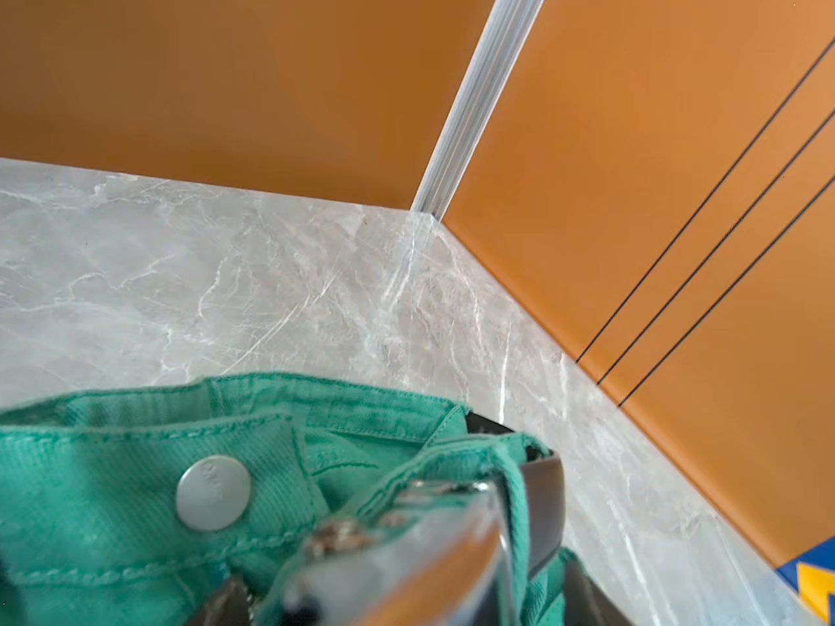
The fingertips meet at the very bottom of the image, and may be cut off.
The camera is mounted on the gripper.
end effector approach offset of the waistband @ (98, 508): 1.6 cm
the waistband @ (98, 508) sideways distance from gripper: 7.5 cm to the left
